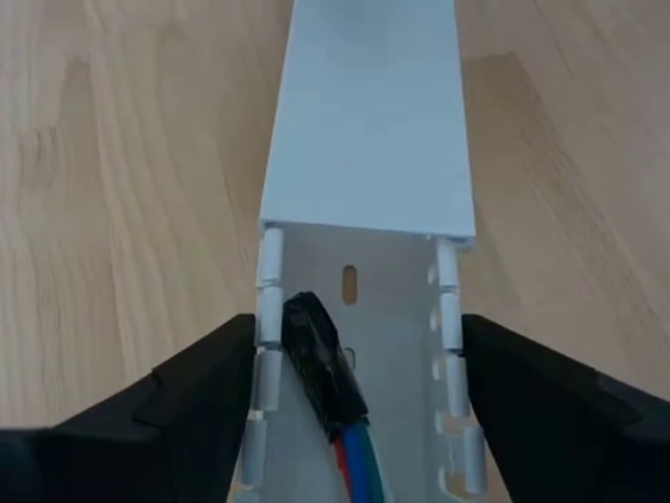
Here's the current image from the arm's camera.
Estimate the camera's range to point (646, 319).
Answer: About 0.15 meters from the camera.
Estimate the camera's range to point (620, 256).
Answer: About 0.16 meters from the camera.
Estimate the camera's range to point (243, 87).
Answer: About 0.18 meters from the camera.
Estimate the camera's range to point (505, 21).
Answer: About 0.20 meters from the camera.
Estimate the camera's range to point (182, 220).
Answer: About 0.16 meters from the camera.
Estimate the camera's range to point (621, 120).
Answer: About 0.18 meters from the camera.
